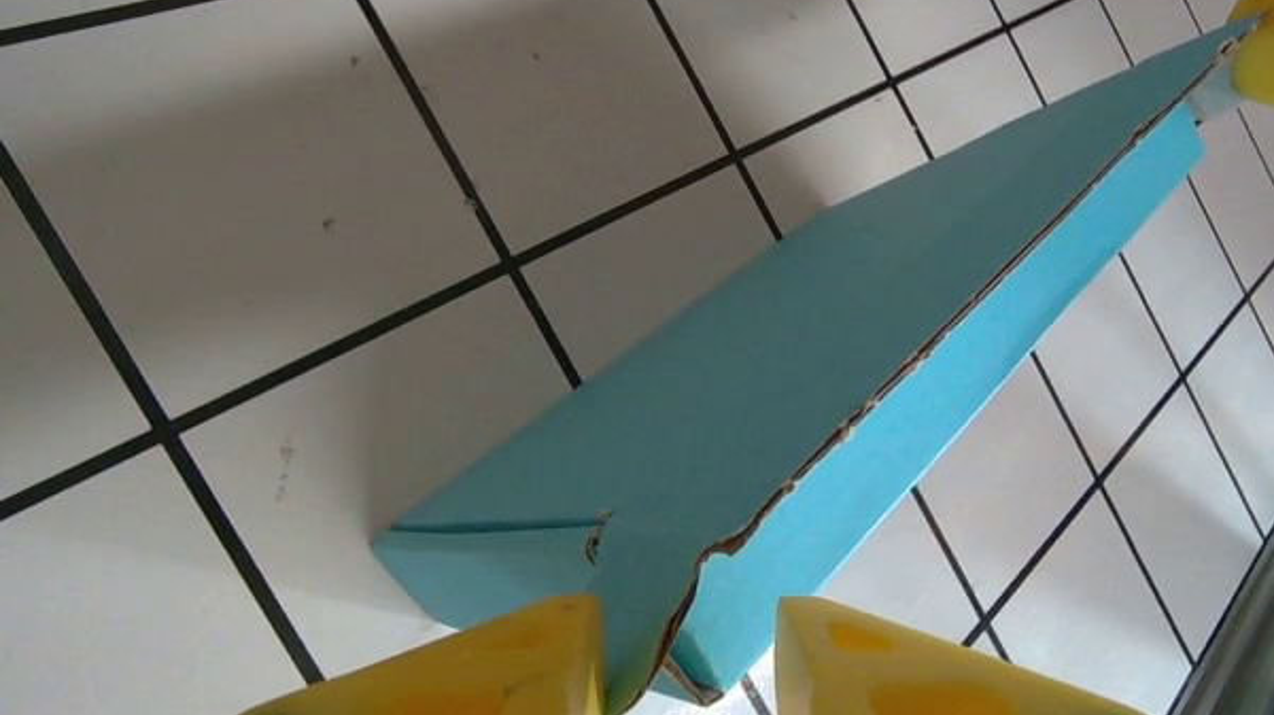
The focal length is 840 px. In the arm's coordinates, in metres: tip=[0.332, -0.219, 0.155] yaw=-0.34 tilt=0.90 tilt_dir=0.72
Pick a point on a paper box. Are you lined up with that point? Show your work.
Paper box: at (852, 387)
Where the gripper would land, going straight down: (382, 605)
Error right in the picture ≈ 0.028 m
Error up in the picture ≈ 0.032 m
Picture right, in the arm's axes = (cos(yaw), sin(yaw)) = (cos(-0.34), sin(-0.34)) = (0.943, -0.333)
Picture up, in the arm's axes = (-sin(yaw), cos(yaw)) = (0.333, 0.943)
Move = error right × picture right + error up × picture up = 0.028 × (0.943, -0.333) + 0.032 × (0.333, 0.943) = (0.037, 0.021) m
Target = tip + move = (0.332, -0.219) + (0.037, 0.021) = (0.369, -0.198) m
Length of the move = √(0.037² + 0.021²) = 0.043 m
Lined up (within 0.02 m)? 0.043 ≥ 0.02, so no
